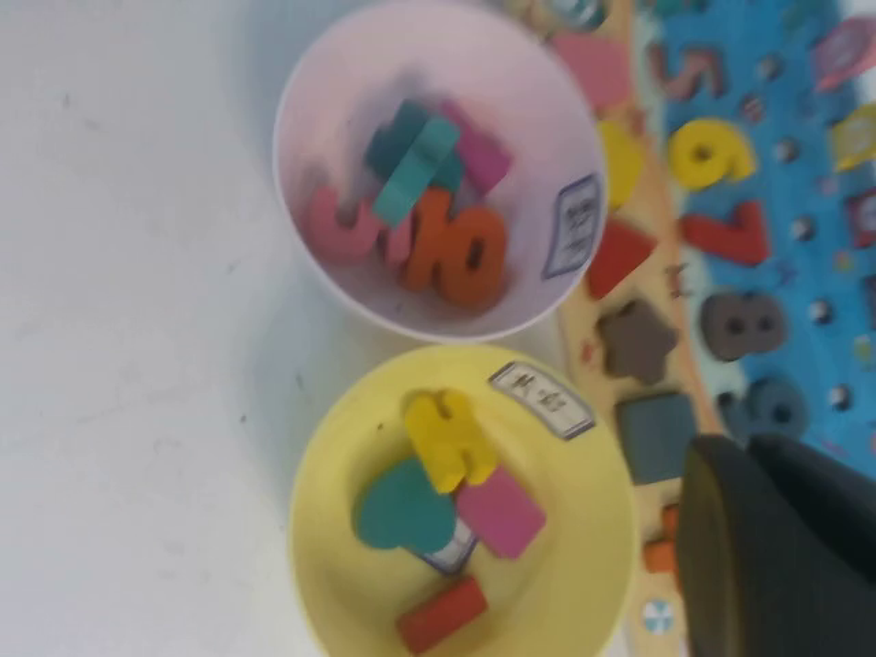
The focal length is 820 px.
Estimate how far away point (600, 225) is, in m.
0.305
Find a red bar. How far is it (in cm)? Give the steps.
Position in the image: (441, 617)
Edge pixels: (431, 598), (453, 632)
Apparent span = √((453 − 431)² + (632 − 598)²) = 40 px
Physical span ≈ 1.4 cm
Distance from the camera = focal length × physical span / apparent span = 820 × 1.4 / 40 = 28.7 cm
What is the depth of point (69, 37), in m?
0.304
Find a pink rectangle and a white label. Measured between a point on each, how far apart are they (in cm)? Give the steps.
Pink rectangle: at (503, 511), depth ≈ 30.9 cm
White label: at (541, 397), depth ≈ 30.0 cm
Gap in the image plane ≈ 4.5 cm
Depth gap = 30.9 − 30.0 = 0.9 cm
Straight-line distance = √(gap in the image plane² + depth gap²) = √(4.5² + 0.9²) = 4.6 cm
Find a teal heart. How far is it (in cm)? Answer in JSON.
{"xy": [400, 508], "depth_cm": 29.6}
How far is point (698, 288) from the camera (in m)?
0.361
